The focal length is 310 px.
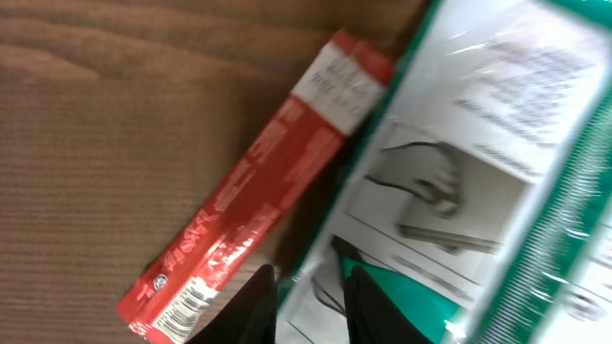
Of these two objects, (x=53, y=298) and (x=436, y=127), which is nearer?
(x=436, y=127)

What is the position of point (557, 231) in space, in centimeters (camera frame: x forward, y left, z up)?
(10.3, -8.4, -2.0)

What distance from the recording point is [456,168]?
107 mm

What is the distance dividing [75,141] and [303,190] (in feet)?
0.34

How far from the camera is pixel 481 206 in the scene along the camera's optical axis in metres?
0.10

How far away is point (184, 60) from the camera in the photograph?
0.436ft

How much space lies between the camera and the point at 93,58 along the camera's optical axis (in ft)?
0.44

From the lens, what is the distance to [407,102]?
114 millimetres

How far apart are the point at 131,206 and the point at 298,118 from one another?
8.5 centimetres

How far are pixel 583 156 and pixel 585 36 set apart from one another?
43mm

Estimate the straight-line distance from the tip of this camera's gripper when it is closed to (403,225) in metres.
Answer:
0.04

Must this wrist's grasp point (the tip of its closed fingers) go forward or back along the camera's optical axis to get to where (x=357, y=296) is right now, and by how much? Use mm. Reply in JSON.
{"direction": "back", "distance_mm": 20}

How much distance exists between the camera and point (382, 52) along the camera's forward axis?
130mm

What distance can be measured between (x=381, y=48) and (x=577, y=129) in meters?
0.08

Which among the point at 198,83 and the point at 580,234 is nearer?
the point at 580,234

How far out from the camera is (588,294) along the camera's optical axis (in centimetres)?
10.1

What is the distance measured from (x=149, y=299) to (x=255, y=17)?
0.13 metres

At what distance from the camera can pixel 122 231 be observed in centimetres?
13.9

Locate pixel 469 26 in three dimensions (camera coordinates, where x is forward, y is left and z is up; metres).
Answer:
(0.116, -0.061, 0.055)

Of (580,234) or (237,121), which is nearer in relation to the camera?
(580,234)

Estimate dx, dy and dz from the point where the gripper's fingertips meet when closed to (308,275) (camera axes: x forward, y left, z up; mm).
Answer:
(20, -1, -5)

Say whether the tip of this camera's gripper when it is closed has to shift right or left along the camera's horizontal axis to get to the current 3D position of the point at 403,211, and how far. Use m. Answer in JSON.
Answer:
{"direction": "right", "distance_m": 0.034}

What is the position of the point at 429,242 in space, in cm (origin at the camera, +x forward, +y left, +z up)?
(10.5, -4.1, -2.4)

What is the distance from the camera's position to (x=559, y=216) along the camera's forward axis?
103mm

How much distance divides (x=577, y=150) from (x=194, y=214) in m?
0.15
